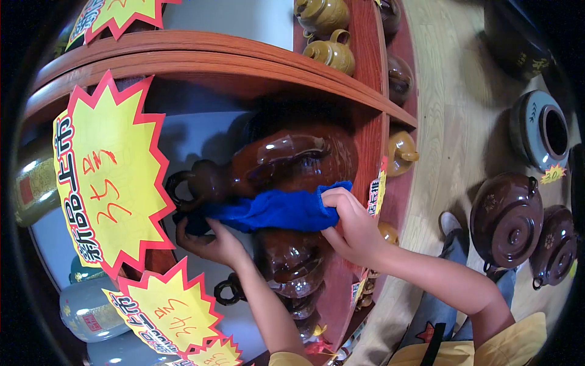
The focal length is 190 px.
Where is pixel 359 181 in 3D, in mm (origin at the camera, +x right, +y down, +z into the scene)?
(150, -29, 464)

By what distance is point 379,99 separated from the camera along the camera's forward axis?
0.34 meters

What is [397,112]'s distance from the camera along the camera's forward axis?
1.443ft

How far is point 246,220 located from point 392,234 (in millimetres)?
817

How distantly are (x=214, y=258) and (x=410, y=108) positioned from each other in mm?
927

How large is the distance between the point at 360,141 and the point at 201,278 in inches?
16.78

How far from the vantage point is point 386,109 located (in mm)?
380

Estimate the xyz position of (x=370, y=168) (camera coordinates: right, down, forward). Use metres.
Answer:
(0.170, -0.058, 0.432)

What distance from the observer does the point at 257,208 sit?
0.28 m

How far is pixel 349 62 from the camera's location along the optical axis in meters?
0.32

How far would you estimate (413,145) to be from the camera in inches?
25.85

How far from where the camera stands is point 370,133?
408mm

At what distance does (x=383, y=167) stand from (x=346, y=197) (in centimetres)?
26.5

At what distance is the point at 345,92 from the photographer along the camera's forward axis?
0.808 ft

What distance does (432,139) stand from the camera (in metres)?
0.68

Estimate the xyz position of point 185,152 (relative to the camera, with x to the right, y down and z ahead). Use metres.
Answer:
(-0.253, -0.088, 0.349)
